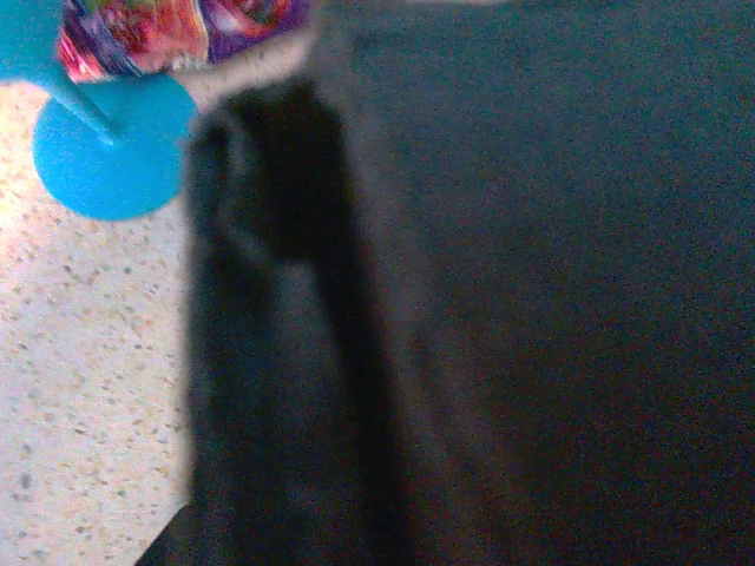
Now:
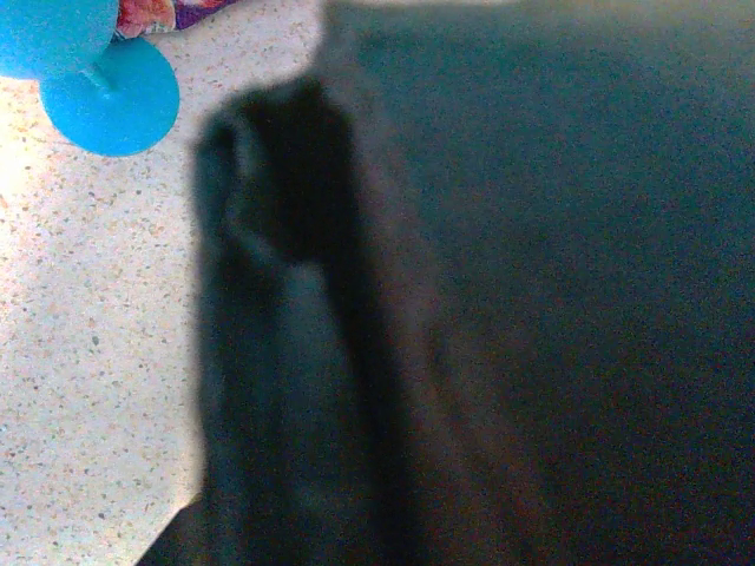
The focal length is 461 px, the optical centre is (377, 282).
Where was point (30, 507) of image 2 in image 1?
out of view
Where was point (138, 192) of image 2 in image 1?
[127, 271]
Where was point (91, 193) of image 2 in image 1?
[67, 268]
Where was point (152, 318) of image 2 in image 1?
[112, 455]
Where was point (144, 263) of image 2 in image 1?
[116, 371]
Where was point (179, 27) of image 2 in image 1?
[212, 61]
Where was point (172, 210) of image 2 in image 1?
[168, 298]
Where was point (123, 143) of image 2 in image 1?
[119, 204]
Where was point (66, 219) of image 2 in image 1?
[28, 301]
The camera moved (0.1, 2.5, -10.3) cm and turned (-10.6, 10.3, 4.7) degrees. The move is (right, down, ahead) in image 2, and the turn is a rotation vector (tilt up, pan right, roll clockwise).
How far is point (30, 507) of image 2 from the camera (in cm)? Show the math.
In image 1: out of view, so can't triangulate
Estimated depth: about 26.4 cm
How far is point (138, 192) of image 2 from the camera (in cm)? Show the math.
In image 1: (127, 271)
Lens distortion: small
Without the rotation = (127, 271) rotated by (10.6, -10.3, -4.7) degrees = (-4, 205)
Disparity in x = -4 - 138 = -142 px
Pixels from centre = -4 - 377 = -381 px
Depth = (focal length * move right - pixels from centre * move ahead) / disparity = (461 * 0.1 - (-381) * (-10.3)) / (-142) = (46.1 - 3924.3) / (-142) = -3878.2 / (-142) = 27.3 cm
